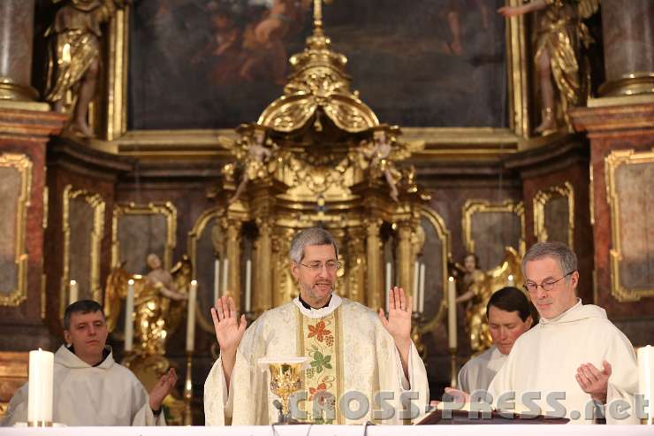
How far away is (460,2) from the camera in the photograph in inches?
742

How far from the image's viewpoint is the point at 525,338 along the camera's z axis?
954 centimetres

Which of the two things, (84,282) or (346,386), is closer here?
(346,386)

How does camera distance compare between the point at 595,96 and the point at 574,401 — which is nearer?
the point at 574,401

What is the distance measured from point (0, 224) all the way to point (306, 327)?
5573mm

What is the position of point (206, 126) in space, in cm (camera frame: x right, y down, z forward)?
(-108, -81, 1851)

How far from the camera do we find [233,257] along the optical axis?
16.7 m

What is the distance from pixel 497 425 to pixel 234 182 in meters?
9.38

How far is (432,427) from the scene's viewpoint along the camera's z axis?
25.0 feet

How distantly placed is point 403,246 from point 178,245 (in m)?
2.20

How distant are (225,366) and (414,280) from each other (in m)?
7.00

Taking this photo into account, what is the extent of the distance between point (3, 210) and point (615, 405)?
26.6 feet

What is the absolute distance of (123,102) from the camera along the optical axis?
60.9 feet

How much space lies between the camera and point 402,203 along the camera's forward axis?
1689 cm

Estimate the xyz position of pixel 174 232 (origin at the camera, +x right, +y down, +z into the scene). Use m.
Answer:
(-1.32, 0.12, 18.01)

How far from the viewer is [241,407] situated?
9934 millimetres

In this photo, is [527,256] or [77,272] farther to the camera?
[77,272]

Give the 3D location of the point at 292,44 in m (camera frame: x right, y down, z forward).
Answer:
(-0.32, -1.57, 18.79)

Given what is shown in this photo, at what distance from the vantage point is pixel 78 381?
12.3 meters

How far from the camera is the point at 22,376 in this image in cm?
1447

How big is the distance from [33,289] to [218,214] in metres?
2.17
